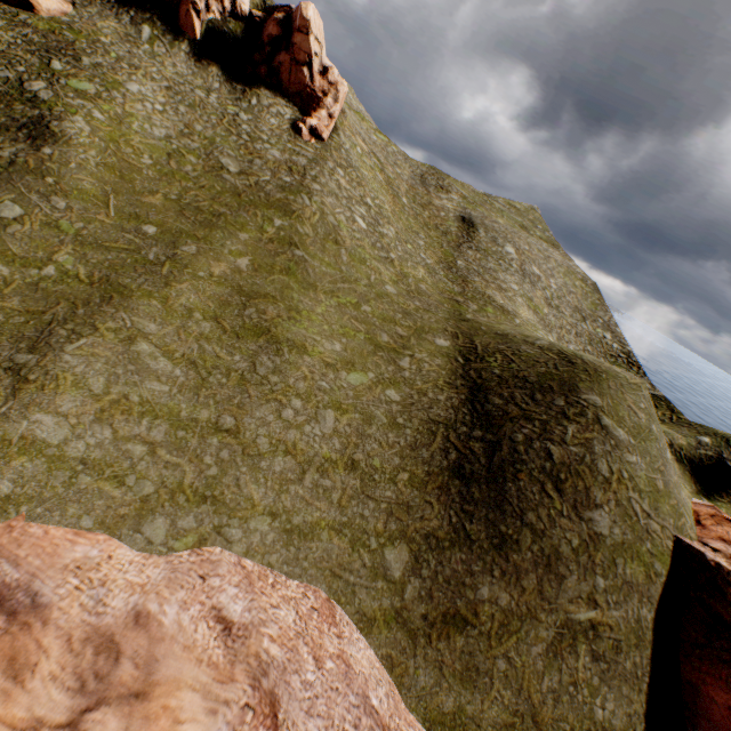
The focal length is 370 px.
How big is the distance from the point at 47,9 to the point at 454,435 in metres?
44.5

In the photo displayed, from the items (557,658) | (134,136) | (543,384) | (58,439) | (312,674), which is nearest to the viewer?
(312,674)

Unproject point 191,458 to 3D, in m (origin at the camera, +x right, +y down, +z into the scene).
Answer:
(-7.62, 4.07, 15.98)

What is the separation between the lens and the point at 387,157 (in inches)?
2104

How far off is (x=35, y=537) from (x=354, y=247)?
88.8ft

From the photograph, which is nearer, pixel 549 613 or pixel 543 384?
pixel 549 613

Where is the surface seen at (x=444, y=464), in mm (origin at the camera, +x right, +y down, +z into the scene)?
(4327, 5385, 19922)

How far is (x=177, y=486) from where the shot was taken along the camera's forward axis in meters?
15.1

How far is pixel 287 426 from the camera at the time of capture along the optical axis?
18.7 meters

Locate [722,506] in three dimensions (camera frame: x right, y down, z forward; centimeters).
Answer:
(3058, 1208, 3131)

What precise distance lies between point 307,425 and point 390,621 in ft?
31.1

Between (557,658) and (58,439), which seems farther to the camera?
(557,658)

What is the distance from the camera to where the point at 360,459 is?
63.3ft

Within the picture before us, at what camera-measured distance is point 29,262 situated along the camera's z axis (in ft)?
61.0

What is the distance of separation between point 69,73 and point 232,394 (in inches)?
1131

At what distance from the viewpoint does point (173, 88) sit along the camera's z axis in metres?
31.7

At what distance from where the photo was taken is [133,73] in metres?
30.0

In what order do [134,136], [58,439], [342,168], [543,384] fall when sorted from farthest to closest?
1. [342,168]
2. [134,136]
3. [543,384]
4. [58,439]

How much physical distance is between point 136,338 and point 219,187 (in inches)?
622

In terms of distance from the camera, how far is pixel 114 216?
22516 mm

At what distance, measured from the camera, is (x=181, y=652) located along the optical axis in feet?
38.0

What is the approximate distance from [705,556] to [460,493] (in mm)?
13439

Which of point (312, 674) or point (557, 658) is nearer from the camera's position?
point (312, 674)
